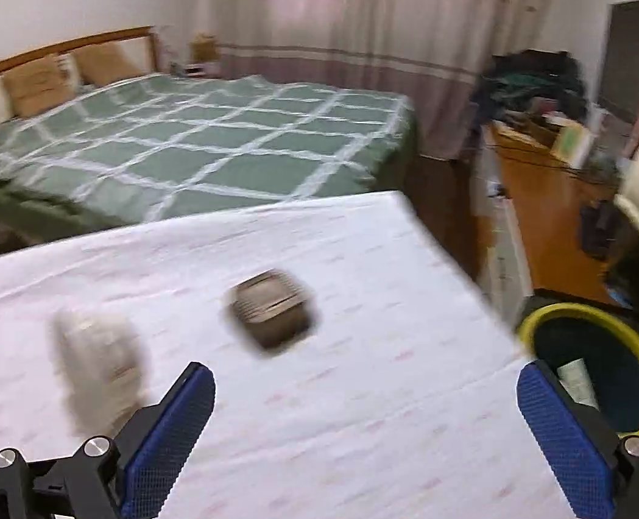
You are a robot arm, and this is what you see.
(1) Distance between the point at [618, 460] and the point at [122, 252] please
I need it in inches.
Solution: Approximately 17.8 inches.
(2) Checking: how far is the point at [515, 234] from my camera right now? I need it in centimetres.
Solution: Approximately 90.1 centimetres.
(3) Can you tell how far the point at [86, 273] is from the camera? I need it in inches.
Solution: Approximately 14.5 inches.
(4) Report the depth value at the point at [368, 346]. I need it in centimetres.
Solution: Approximately 32.4 centimetres.
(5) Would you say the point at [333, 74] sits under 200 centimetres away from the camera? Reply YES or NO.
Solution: NO.
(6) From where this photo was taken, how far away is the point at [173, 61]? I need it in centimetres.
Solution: Approximately 282.9 centimetres.
